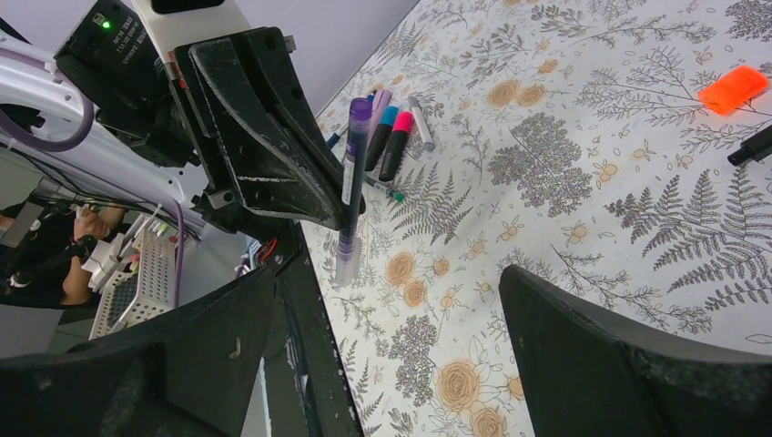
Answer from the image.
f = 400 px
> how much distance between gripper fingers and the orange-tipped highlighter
30.9 centimetres
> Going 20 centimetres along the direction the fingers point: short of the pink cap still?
yes
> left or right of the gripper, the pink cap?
right
